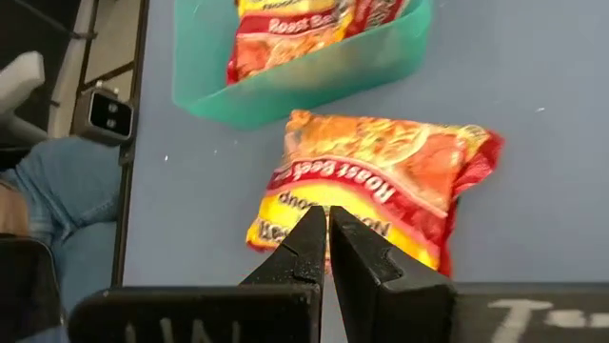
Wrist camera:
[request] Give the depth of the loose orange roast beef packet seen at (376, 186) relative to the camera.
[reply] 162 millimetres.
[request] Is it more than 90 millimetres from the camera to the green tray seen at (314, 70)?
[reply] Yes.
[request] If I drew a straight line from the loose orange roast beef packet seen at (376, 186) to the green tray seen at (314, 70), how long would it be?
[reply] 87 millimetres.
